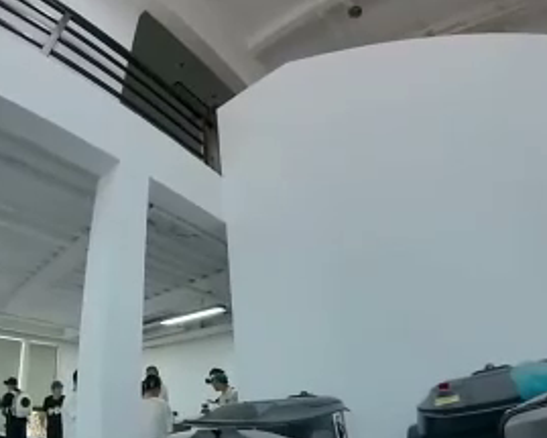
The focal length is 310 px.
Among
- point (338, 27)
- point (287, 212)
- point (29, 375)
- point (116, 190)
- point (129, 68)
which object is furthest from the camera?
point (338, 27)

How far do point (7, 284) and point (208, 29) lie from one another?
4.330 m

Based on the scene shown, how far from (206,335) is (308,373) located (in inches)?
149.55

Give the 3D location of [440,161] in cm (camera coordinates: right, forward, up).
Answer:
(97.5, 177.9, 35.3)

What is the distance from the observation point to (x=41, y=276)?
2.956 metres

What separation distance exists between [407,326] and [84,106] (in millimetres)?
2083

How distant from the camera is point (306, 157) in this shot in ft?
7.327

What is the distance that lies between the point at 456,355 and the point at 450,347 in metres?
0.049

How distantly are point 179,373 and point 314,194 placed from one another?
4.413 m

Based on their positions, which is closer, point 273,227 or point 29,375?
point 273,227

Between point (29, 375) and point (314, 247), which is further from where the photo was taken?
point (29, 375)

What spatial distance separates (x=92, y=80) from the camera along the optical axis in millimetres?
1908

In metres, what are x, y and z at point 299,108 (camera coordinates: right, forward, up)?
(0.219, 2.467, 0.869)

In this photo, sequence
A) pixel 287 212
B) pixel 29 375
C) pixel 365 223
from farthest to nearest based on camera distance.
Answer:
1. pixel 29 375
2. pixel 287 212
3. pixel 365 223

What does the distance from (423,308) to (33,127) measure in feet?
7.098

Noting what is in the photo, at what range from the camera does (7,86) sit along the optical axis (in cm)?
110.0

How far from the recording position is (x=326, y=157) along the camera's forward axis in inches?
84.80

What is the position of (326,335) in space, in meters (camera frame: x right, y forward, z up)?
(0.312, 1.656, -0.639)

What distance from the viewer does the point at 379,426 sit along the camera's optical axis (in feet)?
4.336

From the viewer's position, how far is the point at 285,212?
2.128 m

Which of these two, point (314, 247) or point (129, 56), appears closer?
point (314, 247)

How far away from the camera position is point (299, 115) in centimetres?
243.6

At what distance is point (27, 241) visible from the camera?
7.949 ft
